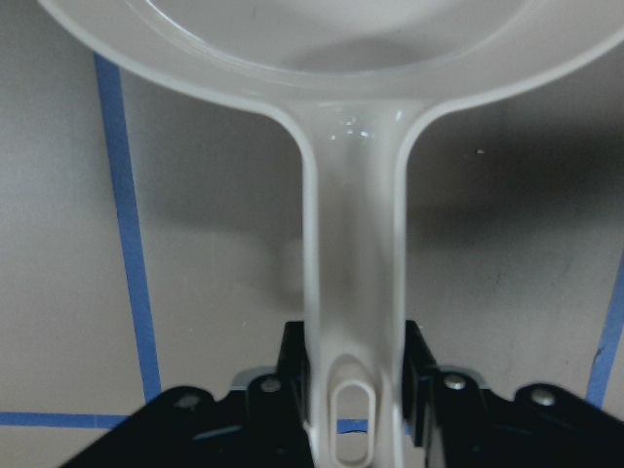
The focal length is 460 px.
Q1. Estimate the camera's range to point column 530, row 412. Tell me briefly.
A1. Close to 101 millimetres.

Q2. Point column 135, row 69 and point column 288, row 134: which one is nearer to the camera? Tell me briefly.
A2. Going with point column 135, row 69.

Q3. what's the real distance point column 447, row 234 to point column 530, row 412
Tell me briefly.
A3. Approximately 118 millimetres.

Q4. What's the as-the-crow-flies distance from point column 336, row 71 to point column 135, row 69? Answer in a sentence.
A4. My estimate is 79 millimetres.

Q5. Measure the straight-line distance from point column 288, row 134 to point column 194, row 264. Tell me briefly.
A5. roughly 77 millimetres

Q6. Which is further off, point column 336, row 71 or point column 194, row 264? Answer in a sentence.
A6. It's point column 194, row 264.

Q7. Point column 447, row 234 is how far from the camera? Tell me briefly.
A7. 211 millimetres from the camera.

